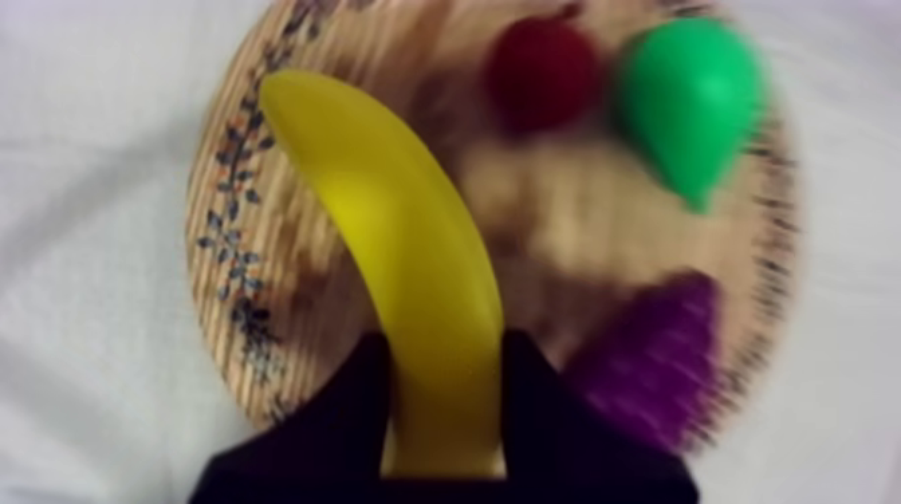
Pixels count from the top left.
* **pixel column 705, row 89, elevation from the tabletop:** 51 mm
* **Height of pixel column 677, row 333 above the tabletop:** 38 mm
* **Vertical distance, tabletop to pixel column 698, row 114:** 47 mm
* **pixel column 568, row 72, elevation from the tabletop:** 40 mm
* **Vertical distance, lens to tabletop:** 217 mm
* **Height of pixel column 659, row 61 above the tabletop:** 41 mm
